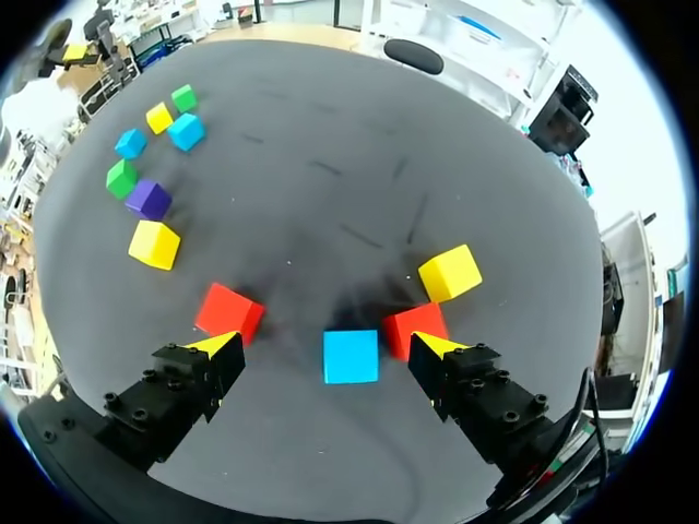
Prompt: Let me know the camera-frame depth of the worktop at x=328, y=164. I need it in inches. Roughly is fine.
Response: Looks like 8 inches.

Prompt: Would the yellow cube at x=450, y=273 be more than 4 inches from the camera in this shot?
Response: Yes.

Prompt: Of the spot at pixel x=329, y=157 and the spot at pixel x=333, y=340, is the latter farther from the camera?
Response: No.

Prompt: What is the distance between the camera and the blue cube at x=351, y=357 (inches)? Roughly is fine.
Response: It's about 5 inches away.

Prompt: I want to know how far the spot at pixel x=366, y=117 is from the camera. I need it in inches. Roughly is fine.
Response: I'd say 9 inches.

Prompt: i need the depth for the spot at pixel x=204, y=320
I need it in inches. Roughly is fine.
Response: The spot at pixel x=204, y=320 sits about 5 inches away.

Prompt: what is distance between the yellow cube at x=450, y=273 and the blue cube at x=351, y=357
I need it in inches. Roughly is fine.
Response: About 3 inches apart.

